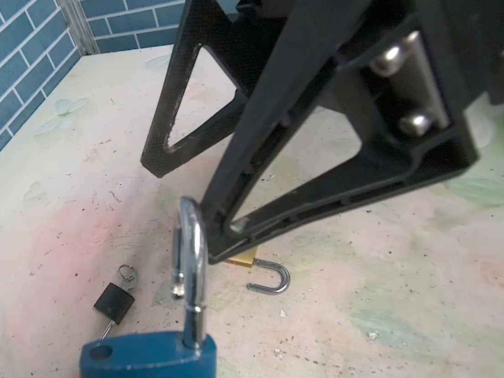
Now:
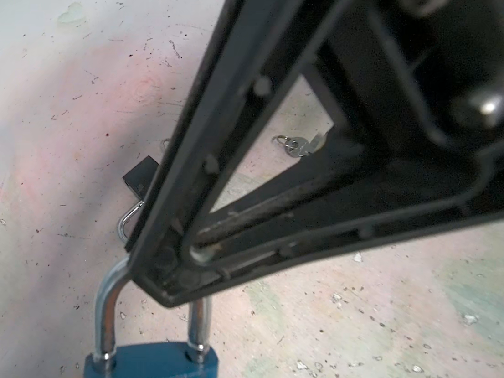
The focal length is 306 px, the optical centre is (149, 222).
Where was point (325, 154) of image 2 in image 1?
moved
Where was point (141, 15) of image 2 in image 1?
[86, 177]
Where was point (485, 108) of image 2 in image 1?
moved
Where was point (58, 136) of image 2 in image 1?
[37, 288]
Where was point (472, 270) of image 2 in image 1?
[361, 297]
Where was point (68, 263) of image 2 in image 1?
out of view
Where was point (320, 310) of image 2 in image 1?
[269, 366]
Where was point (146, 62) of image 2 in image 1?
[96, 211]
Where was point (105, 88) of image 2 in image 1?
[68, 238]
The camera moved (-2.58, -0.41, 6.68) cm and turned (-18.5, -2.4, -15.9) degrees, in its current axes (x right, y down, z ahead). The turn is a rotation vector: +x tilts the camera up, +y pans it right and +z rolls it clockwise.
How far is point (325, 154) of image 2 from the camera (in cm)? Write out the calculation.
In image 1: it moved, so can't triangulate
Depth ≈ 8.4 cm
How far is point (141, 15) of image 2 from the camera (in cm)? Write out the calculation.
In image 1: (86, 177)
Lens distortion: small, but non-square pixels can throw off triangulation
Depth ≈ 34.1 cm
